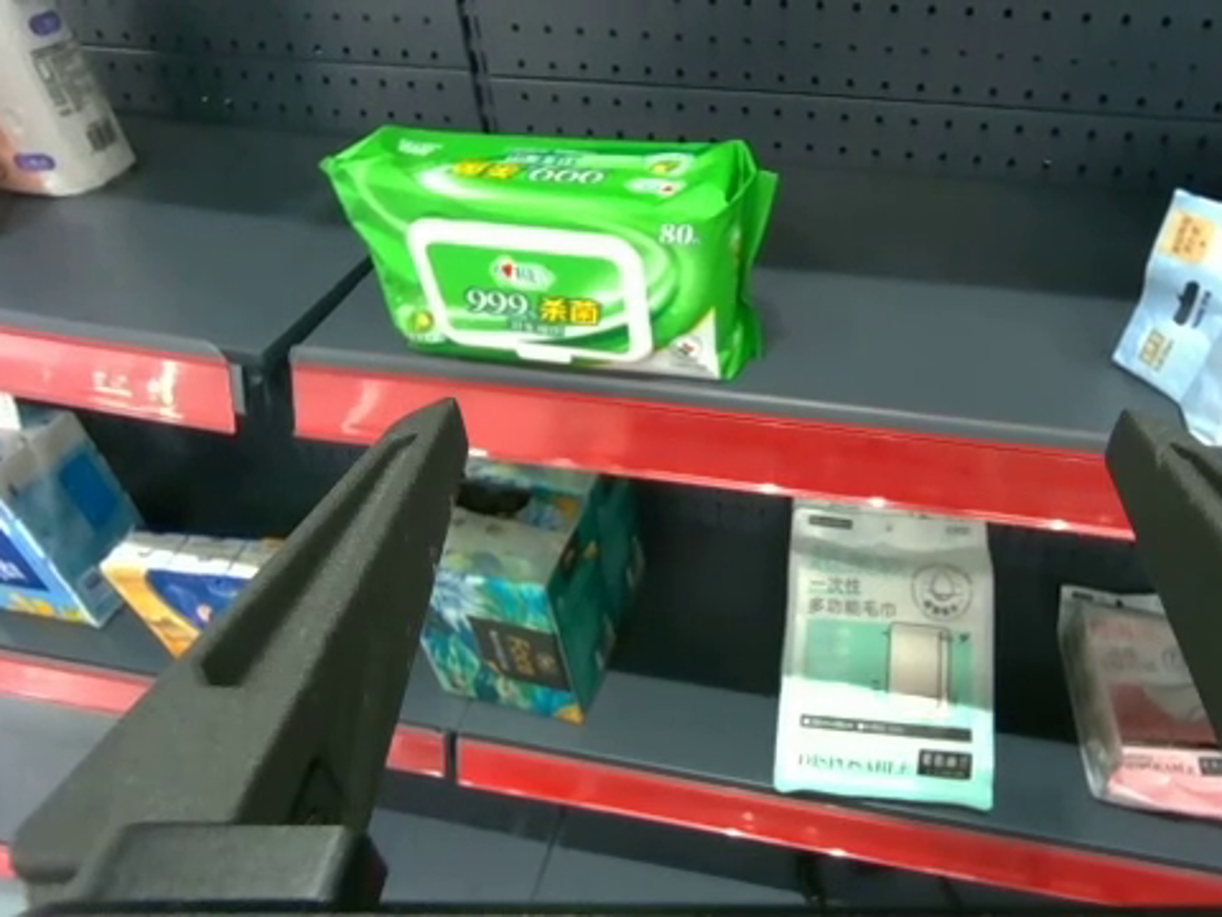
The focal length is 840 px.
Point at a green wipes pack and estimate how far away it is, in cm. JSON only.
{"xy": [563, 250], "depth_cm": 37.9}
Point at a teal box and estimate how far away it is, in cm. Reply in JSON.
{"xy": [26, 513], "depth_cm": 79.9}
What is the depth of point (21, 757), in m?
1.235
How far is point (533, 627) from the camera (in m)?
0.644
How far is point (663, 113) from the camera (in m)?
0.632
